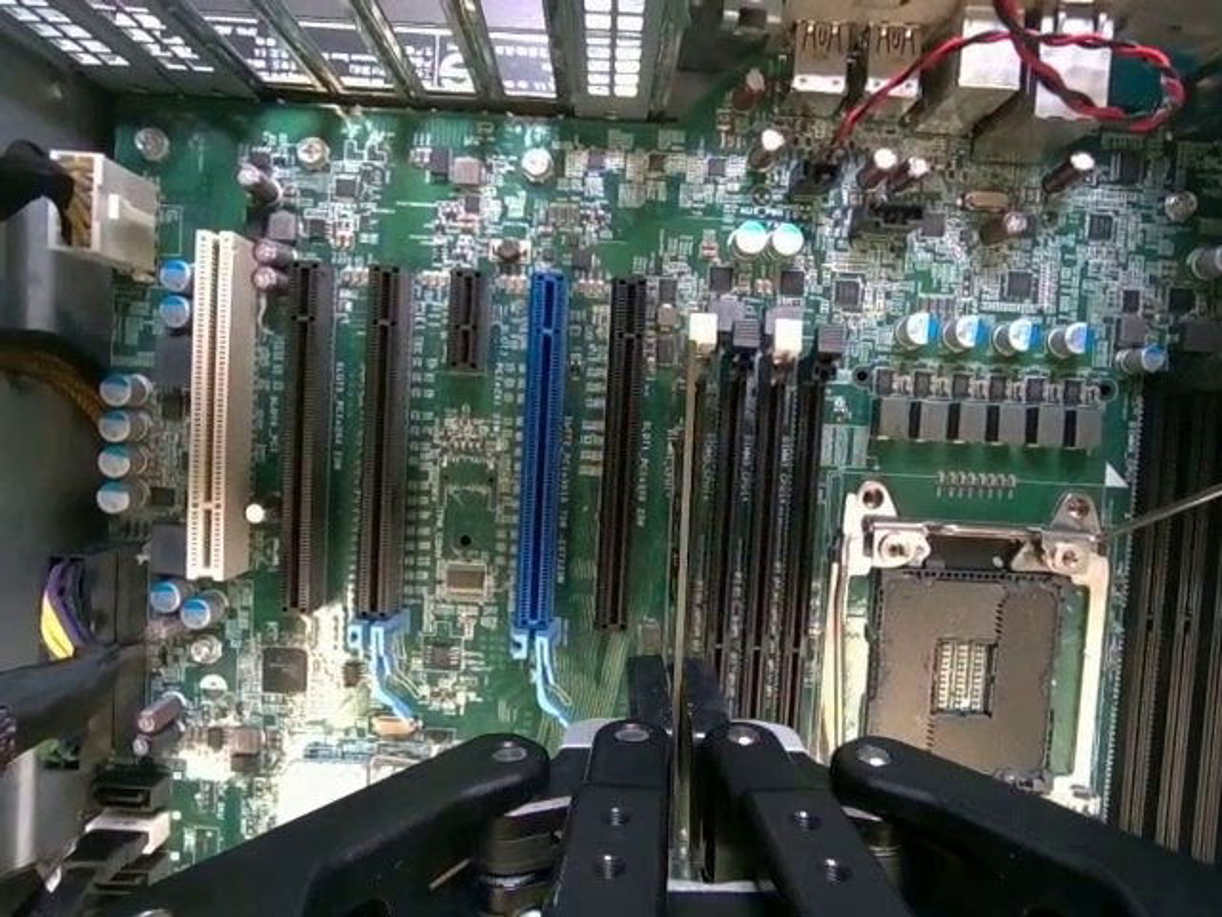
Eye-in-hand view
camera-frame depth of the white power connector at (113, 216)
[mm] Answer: approximately 171 millimetres
